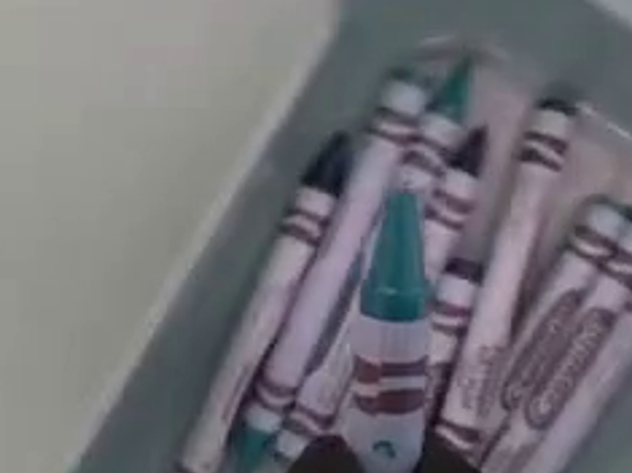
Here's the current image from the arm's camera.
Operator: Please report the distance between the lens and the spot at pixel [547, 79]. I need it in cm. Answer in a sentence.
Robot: The camera's distance to the spot at pixel [547, 79] comes out to 17.0 cm.
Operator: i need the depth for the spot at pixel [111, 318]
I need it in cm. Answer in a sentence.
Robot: The estimated depth of the spot at pixel [111, 318] from the camera is 17.7 cm.
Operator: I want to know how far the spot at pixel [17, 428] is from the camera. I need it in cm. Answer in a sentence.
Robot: From the look of it, the spot at pixel [17, 428] is 17.8 cm from the camera.
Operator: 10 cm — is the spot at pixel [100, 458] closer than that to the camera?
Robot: No.
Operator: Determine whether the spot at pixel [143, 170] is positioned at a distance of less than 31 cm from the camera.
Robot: Yes.
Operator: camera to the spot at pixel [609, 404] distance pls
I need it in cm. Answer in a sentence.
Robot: The image puts the spot at pixel [609, 404] at a depth of 16.1 cm.
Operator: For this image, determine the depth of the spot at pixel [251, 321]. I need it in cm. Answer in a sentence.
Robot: From the lens, the spot at pixel [251, 321] is about 16.7 cm away.
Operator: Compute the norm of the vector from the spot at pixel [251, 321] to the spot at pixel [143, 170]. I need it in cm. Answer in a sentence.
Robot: Taking depth into account, the spot at pixel [251, 321] and the spot at pixel [143, 170] are 3.8 cm apart.
